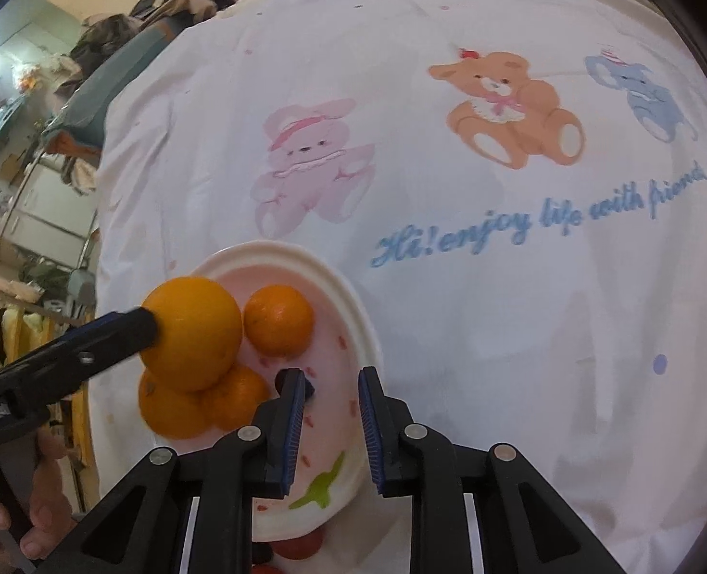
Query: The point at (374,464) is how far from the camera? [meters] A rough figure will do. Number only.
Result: 0.07
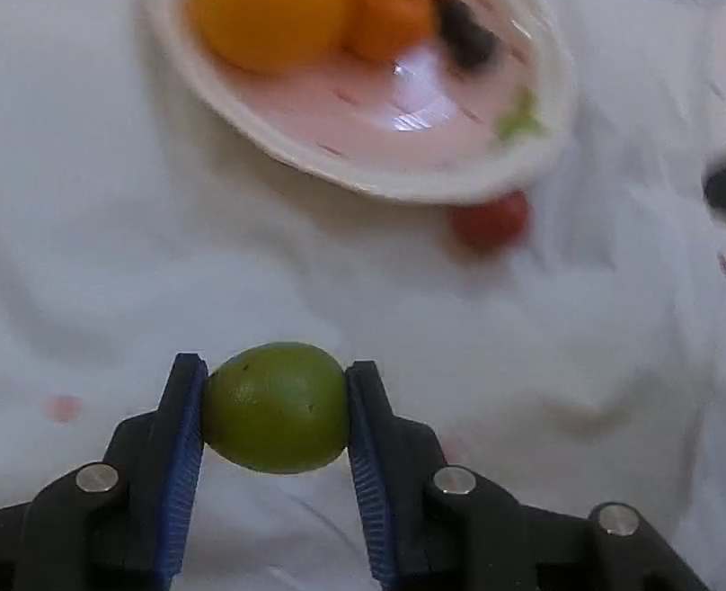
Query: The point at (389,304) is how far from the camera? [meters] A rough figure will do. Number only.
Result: 0.21
